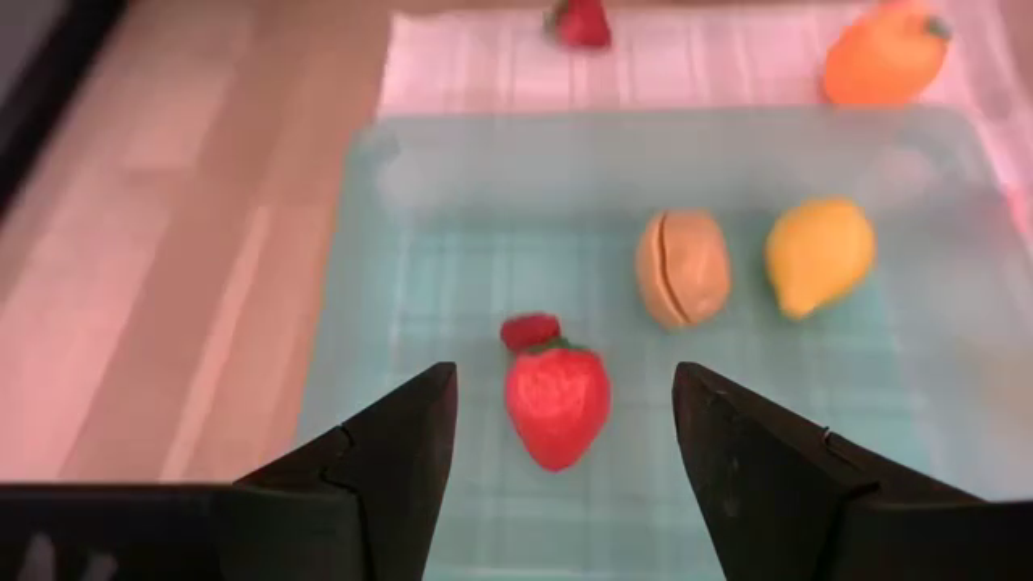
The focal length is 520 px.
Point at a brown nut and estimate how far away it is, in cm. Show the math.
Position in the image: (683, 268)
Edge pixels: (683, 210), (683, 326)
Size in pixels = 326 - 210 = 116 px
Physical size ≈ 5.2 cm
Depth = focal length × physical size / size in pixels = 520 × 5.2 / 116 = 23.3 cm
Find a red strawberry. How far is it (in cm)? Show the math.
Position in the image: (556, 402)
Edge pixels: (536, 350), (585, 448)
Size in pixels = √((585 - 536)² + (448 - 350)²) = 110 px
Physical size ≈ 4.1 cm
Depth = focal length × physical size / size in pixels = 520 × 4.1 / 110 = 19.4 cm
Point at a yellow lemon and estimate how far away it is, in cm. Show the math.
Position in the image: (819, 255)
Edge pixels: (795, 207), (842, 297)
Size in pixels = √((842 - 795)² + (297 - 207)²) = 102 px
Physical size ≈ 4.4 cm
Depth = focal length × physical size / size in pixels = 520 × 4.4 / 102 = 22.4 cm
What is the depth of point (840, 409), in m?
0.23
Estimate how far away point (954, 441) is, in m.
0.22
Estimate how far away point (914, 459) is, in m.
0.22
